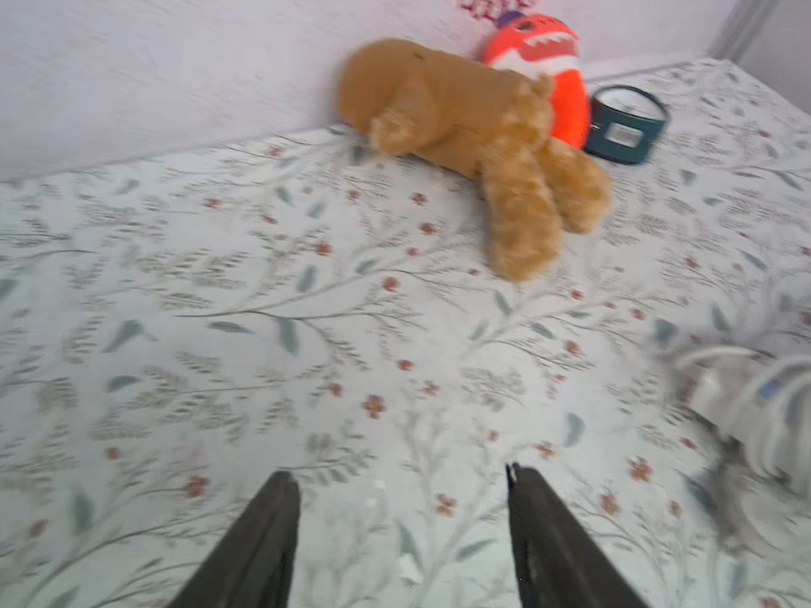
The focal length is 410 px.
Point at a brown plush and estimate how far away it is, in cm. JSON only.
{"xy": [432, 104], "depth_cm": 38.0}
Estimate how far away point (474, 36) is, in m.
0.530
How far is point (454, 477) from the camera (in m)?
0.284
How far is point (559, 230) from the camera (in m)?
0.361
